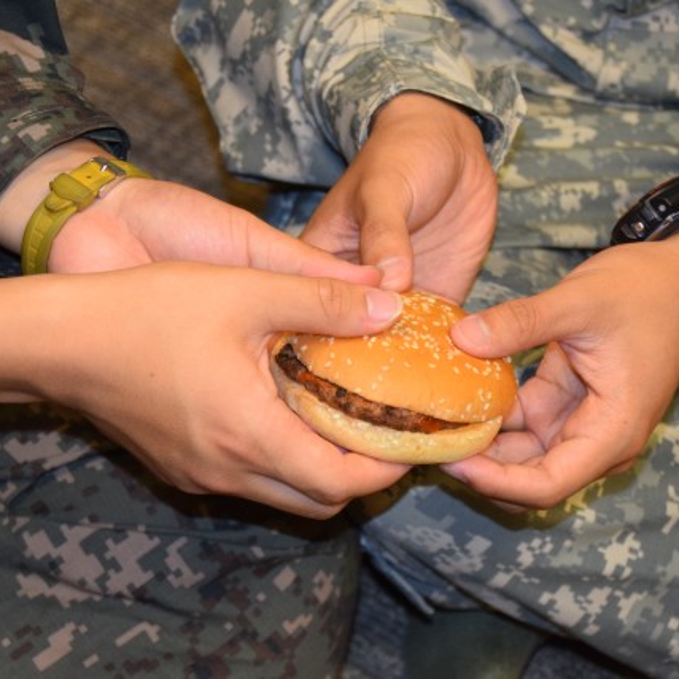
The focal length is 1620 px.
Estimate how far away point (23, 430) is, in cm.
74.5
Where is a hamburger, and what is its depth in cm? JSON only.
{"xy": [398, 387], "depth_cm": 64.4}
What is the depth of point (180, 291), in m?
0.619
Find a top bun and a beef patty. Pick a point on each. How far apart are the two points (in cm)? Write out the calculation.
Top bun: at (414, 364), depth ≈ 64.6 cm
Beef patty: at (356, 401), depth ≈ 65.4 cm
Offset across the image ≈ 2.7 cm
Depth offset = 65.4 - 64.6 = 0.8 cm
Straight-line distance = √(offset across the image² + depth offset²) = √(2.7² + 0.8²) = 2.8 cm
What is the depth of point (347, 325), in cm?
62.8
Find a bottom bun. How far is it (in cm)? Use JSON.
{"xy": [384, 434], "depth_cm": 64.6}
